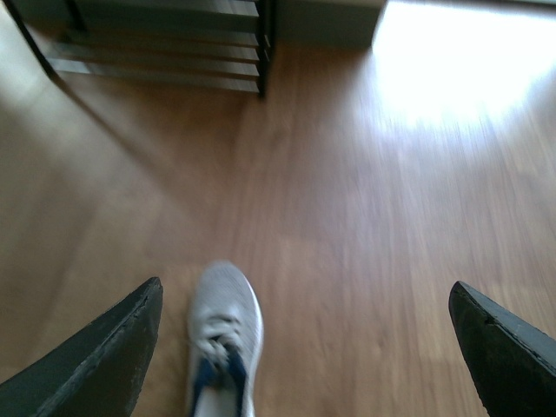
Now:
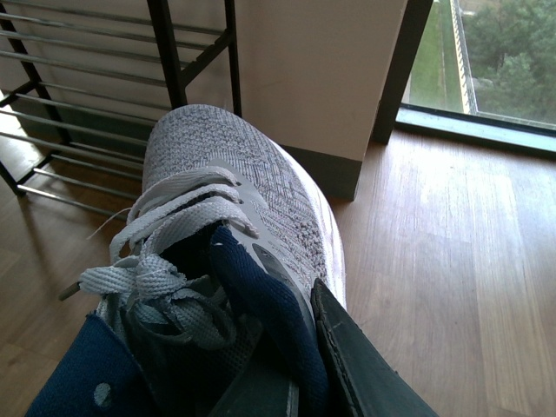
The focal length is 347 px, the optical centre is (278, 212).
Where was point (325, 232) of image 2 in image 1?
moved
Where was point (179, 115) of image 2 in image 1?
moved
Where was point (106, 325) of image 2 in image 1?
on the gripper
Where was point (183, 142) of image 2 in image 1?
moved
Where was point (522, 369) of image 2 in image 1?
hidden
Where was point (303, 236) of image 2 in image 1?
moved
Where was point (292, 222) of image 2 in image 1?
moved
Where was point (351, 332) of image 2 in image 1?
on the gripper
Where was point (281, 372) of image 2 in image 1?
on the gripper
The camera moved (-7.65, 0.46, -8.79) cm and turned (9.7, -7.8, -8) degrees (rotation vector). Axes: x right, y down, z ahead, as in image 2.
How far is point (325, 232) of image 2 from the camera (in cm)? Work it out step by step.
Same point in image 1: it moved, so can't triangulate
Depth by eye ≈ 14.3 cm
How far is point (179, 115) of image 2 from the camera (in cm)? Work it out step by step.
Same point in image 1: it moved, so can't triangulate
Depth by eye ≈ 19.8 cm
